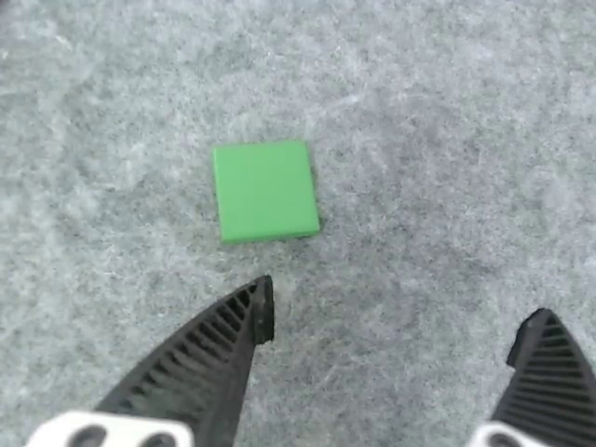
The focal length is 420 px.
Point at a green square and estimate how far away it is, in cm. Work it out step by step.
Location: (265, 191)
Edges: (216, 195), (314, 186)
Apparent size = √((314 - 216)² + (195 - 186)²) = 98 px
Physical size ≈ 3.7 cm
Distance from the camera = focal length × physical size / apparent size = 420 × 3.7 / 98 = 15.9 cm
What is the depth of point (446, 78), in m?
0.192
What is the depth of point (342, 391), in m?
0.150
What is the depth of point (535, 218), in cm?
18.1
